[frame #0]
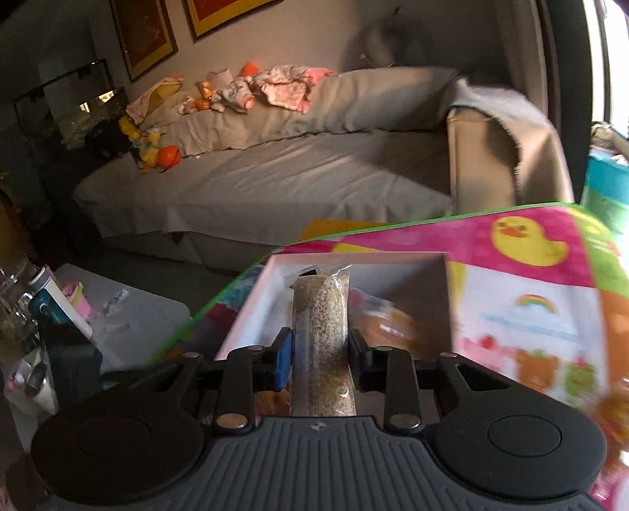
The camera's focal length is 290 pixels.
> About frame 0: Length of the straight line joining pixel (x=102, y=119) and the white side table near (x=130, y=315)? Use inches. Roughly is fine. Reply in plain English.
About 89 in apart.
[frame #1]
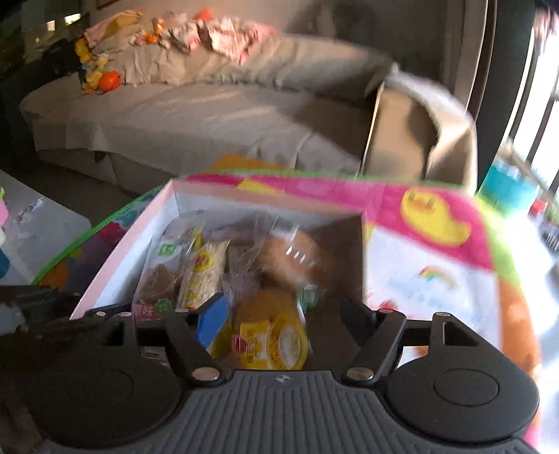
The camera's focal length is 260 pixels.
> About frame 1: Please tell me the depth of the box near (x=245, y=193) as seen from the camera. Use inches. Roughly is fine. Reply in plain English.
10 in.
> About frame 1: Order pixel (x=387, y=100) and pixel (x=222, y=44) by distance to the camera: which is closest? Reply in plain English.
The closer one is pixel (x=387, y=100).
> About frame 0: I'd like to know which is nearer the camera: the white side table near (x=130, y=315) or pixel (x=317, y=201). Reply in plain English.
Pretty sure it's the white side table near (x=130, y=315).
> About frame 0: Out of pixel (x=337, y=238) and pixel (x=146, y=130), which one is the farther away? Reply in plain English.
That's pixel (x=146, y=130).
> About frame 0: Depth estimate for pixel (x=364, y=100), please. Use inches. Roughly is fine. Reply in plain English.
Estimated at 42 in.
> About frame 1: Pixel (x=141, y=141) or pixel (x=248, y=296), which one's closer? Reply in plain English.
Pixel (x=248, y=296) is in front.
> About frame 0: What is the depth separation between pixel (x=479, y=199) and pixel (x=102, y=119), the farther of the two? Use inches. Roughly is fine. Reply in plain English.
Just about 45 in.
